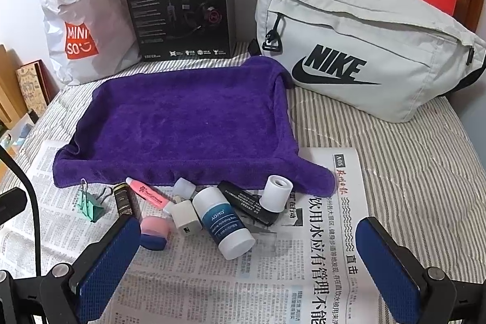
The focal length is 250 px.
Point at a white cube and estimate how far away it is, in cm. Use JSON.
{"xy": [185, 217], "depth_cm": 25.4}
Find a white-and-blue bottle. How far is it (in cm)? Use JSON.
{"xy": [223, 222], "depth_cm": 24.0}
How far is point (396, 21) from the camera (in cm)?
27.9
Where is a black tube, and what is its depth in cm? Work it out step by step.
Position in the image: (247, 200)
Edges: (217, 185), (275, 221)
Span in pixels = sqrt((275 - 217)^2 + (221 - 185)^2) = 68 px
Real span ≈ 8.0 cm
Depth = focal length * real span / span in pixels = 250 * 8.0 / 68 = 29.4 cm
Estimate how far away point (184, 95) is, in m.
0.429
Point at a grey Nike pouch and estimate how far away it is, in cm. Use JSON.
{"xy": [362, 45], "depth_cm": 32.4}
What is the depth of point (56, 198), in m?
0.298
